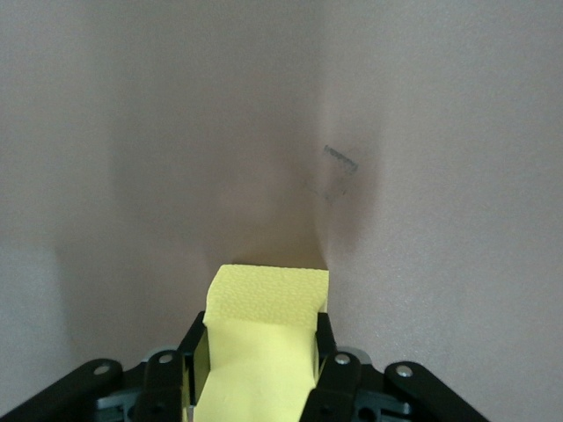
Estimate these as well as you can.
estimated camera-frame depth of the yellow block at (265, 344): 5.4 inches
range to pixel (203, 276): 7.9 inches
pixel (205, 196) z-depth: 7.5 inches
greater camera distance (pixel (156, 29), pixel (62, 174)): pixel (62, 174)
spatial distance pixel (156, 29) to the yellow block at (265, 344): 6.4 inches
